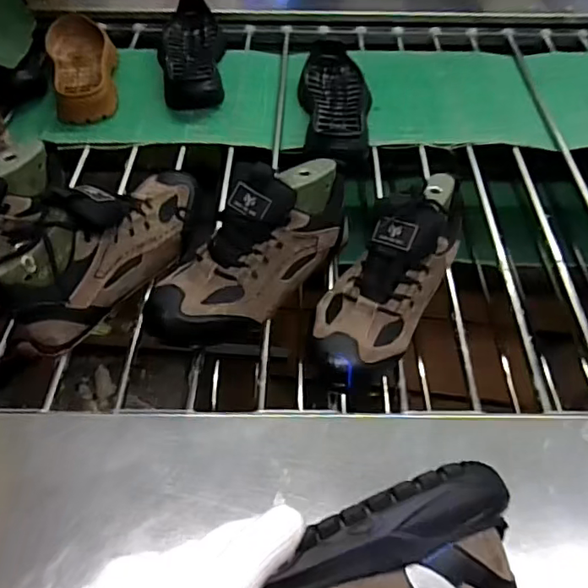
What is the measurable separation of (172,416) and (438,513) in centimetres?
25.5

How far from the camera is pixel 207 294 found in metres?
0.538

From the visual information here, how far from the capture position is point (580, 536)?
42.8cm

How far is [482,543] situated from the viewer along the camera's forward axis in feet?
1.150

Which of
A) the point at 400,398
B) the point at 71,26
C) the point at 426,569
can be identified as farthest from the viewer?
the point at 71,26

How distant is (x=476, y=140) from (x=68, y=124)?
0.604 meters

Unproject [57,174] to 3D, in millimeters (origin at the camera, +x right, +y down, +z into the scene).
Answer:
(-278, -141, 644)

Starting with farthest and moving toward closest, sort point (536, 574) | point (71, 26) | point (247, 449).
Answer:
point (71, 26) > point (247, 449) > point (536, 574)

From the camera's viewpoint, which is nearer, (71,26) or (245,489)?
(245,489)

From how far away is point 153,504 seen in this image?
17.46 inches

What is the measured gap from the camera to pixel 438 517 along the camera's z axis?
1.118 ft

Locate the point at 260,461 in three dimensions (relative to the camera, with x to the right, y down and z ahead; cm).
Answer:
(-2.8, 14.2, 46.4)

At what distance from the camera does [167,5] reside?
1.081 meters

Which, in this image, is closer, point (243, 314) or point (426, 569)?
point (426, 569)

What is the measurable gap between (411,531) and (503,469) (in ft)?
0.548

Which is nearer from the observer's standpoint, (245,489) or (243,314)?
(245,489)

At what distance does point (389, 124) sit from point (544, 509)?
0.590m

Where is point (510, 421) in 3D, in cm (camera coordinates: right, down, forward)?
(19.4, 11.4, 48.8)

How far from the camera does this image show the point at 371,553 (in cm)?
32.7

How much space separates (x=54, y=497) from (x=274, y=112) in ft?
2.067

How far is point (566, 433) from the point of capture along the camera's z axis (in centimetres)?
48.0

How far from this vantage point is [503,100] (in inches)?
33.88

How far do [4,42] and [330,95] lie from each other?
19.88 inches
